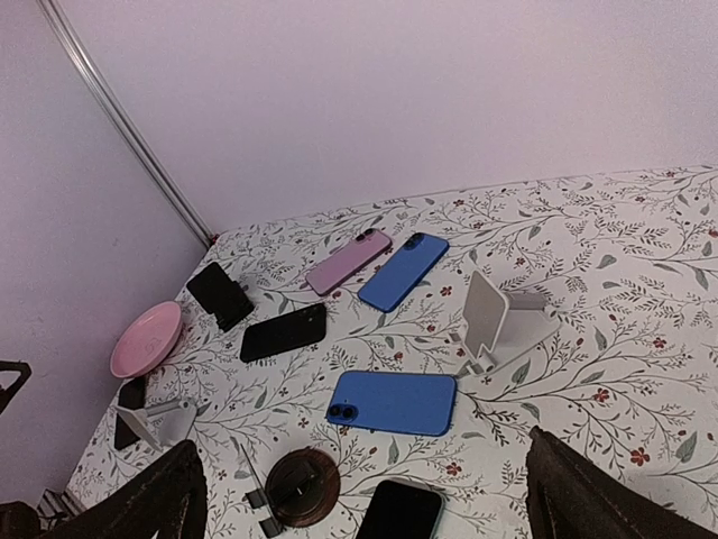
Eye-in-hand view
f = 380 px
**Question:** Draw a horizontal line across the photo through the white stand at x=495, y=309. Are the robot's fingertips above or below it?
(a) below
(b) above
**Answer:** a

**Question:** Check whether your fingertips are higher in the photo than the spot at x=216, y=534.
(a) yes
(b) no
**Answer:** a

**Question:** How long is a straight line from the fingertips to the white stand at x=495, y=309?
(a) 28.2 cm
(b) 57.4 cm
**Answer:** a

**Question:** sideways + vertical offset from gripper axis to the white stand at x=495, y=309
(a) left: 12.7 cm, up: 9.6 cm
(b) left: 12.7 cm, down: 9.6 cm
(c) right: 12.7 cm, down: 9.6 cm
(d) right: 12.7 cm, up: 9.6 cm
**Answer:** c

